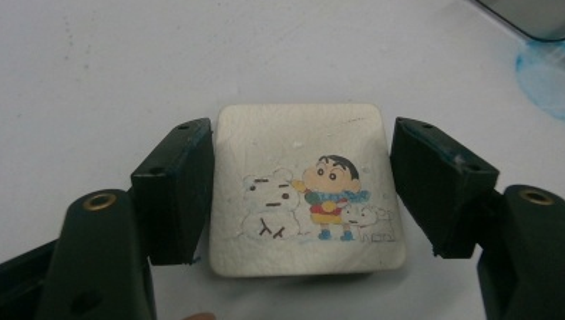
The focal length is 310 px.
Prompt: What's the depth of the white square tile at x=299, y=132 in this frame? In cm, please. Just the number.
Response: 9.7

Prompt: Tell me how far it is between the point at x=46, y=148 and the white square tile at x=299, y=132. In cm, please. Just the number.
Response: 9.3

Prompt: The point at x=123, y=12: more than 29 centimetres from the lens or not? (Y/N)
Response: N

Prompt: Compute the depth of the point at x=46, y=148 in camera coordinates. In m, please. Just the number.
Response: 0.114

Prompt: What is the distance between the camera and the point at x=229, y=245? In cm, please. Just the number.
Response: 8.4

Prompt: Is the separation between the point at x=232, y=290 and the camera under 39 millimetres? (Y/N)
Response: N

